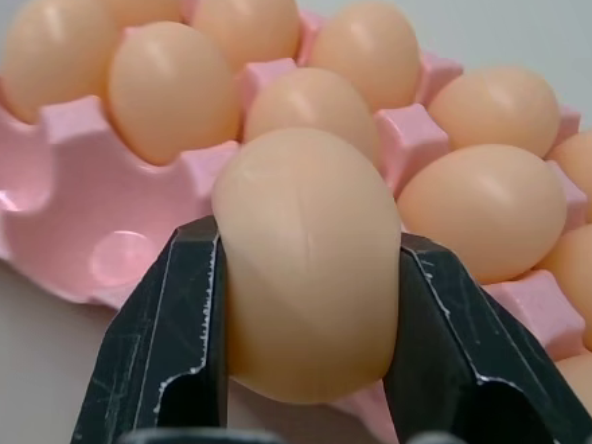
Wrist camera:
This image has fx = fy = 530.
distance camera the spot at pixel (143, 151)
0.146 metres

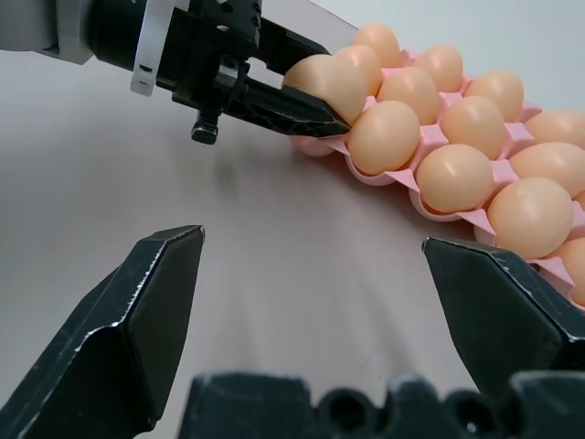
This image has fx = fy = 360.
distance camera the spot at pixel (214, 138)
0.179 metres

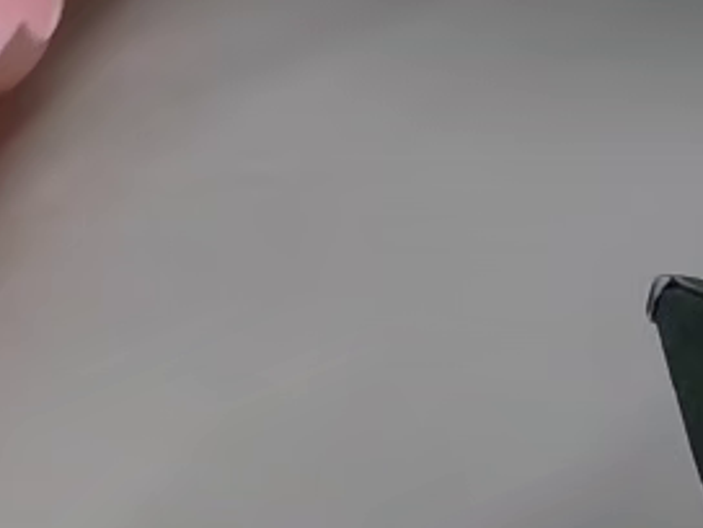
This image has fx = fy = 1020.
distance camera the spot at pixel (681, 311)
0.103 metres

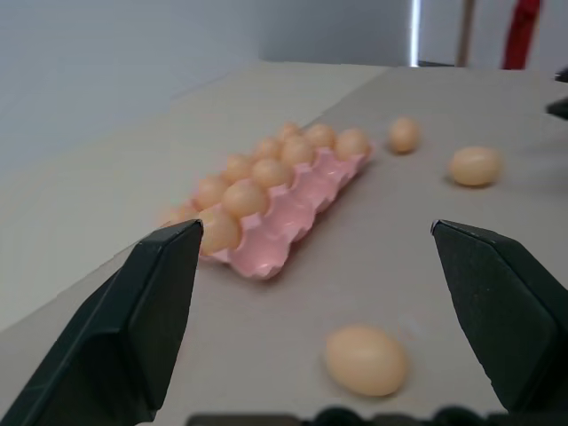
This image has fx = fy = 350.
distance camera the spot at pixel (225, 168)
0.370 metres

